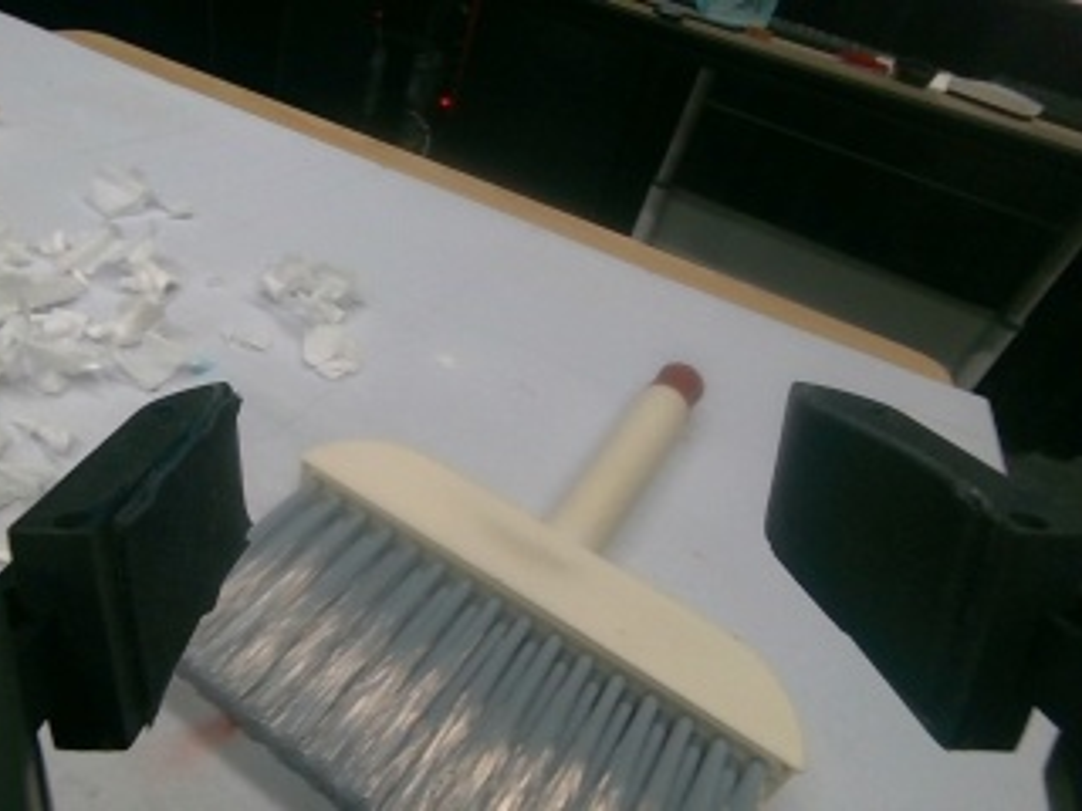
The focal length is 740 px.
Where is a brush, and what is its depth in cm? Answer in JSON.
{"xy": [441, 657], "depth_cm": 20.8}
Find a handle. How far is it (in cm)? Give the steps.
Location: (586, 515)
Opposite edges: (607, 436), (654, 470)
Size in the image = sqrt((654 - 607)^2 + (470 - 436)^2) = 58 px
Real size: about 2.2 cm
Depth = focal length * real size / size in the image = 740 * 2.2 / 58 = 28.1 cm
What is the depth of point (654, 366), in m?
0.37
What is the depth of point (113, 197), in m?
0.38
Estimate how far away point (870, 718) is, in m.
0.23
